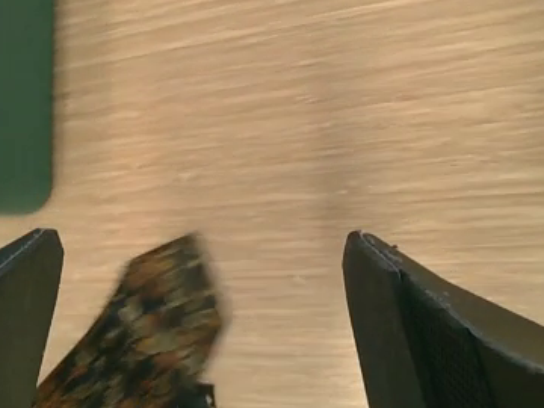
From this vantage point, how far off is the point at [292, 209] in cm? 35.8 cm
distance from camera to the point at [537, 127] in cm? 32.2 cm
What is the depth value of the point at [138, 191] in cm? 39.1 cm
